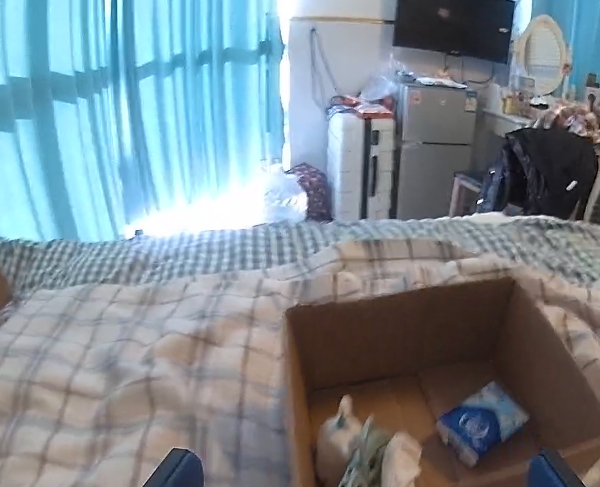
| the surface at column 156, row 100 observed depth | 2.24 m |
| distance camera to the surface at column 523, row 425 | 0.32 m |
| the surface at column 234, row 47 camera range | 2.21 m |
